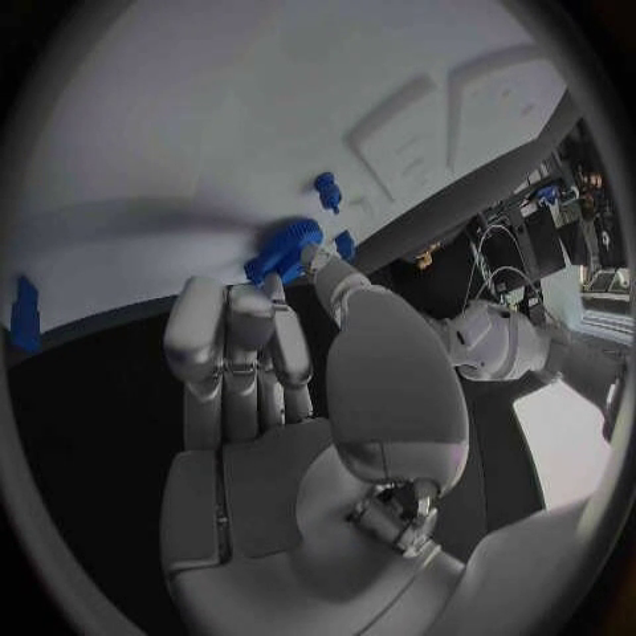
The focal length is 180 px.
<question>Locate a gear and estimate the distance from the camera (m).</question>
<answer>(281, 247), 0.14m</answer>
